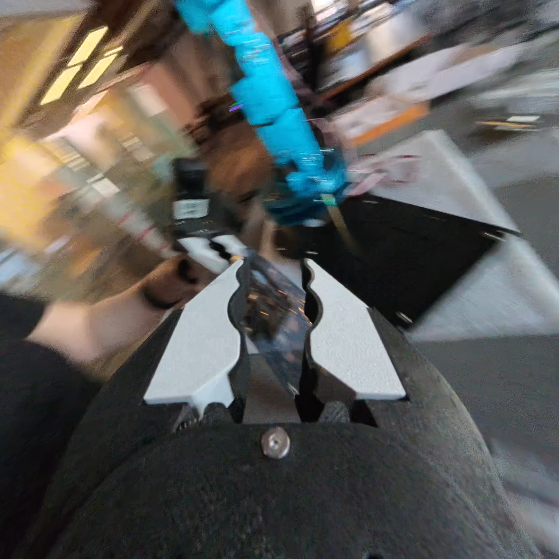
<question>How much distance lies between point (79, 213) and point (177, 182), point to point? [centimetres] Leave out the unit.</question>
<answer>250.5</answer>
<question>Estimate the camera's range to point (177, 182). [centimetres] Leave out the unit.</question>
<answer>29.6</answer>
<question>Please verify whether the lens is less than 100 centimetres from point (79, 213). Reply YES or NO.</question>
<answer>NO.</answer>
